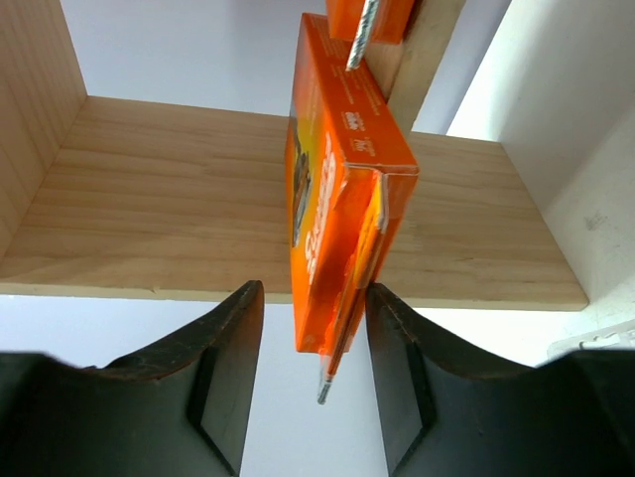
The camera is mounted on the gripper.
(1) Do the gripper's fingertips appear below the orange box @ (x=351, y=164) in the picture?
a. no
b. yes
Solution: b. yes
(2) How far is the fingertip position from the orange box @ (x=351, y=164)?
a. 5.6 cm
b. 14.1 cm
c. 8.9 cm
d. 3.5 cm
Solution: a. 5.6 cm
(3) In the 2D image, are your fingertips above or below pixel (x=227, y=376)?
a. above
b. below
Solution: a. above
